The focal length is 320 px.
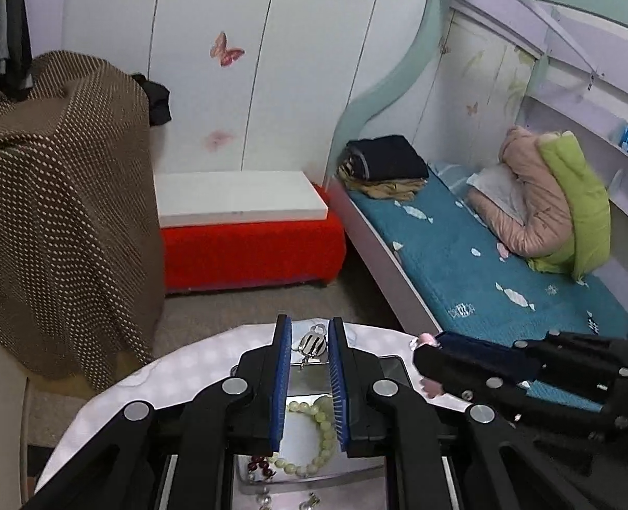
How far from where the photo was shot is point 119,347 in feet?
1.952

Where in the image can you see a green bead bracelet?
(317, 437)

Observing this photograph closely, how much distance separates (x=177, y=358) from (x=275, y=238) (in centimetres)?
83.1

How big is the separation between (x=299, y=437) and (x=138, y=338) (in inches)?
18.69

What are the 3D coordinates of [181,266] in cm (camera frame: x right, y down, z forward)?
(-45.5, 4.1, 102.8)

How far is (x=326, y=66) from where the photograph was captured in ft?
3.510

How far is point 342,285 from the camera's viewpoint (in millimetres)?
1414

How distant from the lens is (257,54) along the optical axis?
964 mm

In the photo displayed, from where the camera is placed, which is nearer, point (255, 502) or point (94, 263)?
point (255, 502)

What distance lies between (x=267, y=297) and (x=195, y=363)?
0.994 m

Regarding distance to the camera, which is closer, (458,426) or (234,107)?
(458,426)

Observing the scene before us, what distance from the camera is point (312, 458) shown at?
23.5 centimetres

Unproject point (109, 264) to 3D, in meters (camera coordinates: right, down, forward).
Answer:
(-0.354, 0.019, 0.474)

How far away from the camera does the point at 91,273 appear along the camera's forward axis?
0.458m

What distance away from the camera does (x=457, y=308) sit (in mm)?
819

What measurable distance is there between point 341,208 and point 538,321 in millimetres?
870

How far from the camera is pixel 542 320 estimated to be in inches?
33.44

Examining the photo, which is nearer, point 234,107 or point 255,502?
point 255,502
